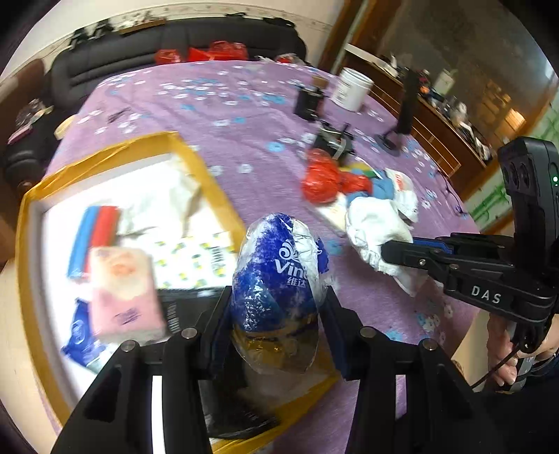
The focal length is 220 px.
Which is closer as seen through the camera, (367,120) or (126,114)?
(126,114)

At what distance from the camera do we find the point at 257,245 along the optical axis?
0.106 m

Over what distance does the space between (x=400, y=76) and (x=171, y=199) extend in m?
1.428

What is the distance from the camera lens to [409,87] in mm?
317

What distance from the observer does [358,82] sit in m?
0.416

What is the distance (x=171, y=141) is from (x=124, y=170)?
0.235 feet

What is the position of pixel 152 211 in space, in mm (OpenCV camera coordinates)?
(-124, -23, 183)

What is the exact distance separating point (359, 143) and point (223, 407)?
1.531ft

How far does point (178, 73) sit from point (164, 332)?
1.955 feet

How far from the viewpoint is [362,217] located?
0.154 m

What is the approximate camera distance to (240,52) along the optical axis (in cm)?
86.3

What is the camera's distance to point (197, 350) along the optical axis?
0.228 feet

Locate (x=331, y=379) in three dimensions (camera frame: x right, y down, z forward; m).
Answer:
(0.041, 0.112, 0.136)

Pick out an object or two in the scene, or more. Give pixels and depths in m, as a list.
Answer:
- pink tissue packet (122, 290): 0.122 m
- red bag (320, 182): 0.227 m
- blue-and-white tissue pack (278, 276): 0.099 m
- yellow-rimmed box (201, 177): 0.214 m
- white towel (377, 227): 0.151 m

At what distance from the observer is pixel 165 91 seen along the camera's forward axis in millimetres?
342

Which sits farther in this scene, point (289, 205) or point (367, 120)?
point (367, 120)

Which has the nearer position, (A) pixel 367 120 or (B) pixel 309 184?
(B) pixel 309 184

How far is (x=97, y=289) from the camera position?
11.3 centimetres
